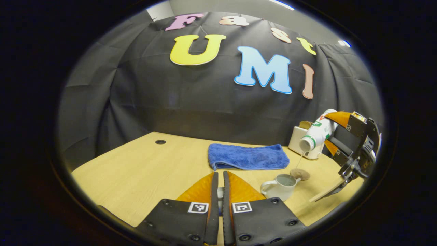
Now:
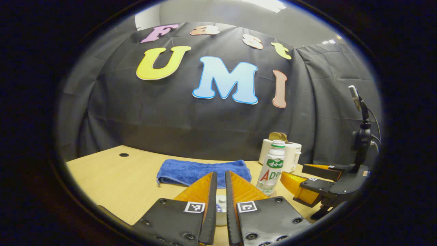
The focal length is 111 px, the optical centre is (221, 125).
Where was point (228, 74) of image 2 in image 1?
[266, 65]
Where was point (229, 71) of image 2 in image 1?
[266, 62]
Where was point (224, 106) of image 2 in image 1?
[263, 94]
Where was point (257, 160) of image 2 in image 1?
[287, 145]
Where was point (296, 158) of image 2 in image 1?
[322, 146]
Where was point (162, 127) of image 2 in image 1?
[203, 112]
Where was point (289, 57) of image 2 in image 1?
[314, 53]
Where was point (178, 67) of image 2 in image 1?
[217, 54]
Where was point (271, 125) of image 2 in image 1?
[300, 114]
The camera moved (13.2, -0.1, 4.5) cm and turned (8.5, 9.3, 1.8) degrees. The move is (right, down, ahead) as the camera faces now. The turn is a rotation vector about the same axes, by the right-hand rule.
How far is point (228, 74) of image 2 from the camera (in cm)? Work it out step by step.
Match in image 1: (266, 65)
Lens distortion: too large to triangulate
Depth by eye: about 63.7 cm
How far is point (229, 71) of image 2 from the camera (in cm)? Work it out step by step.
Match in image 1: (266, 62)
Lens distortion: too large to triangulate
Depth by eye: about 64.0 cm
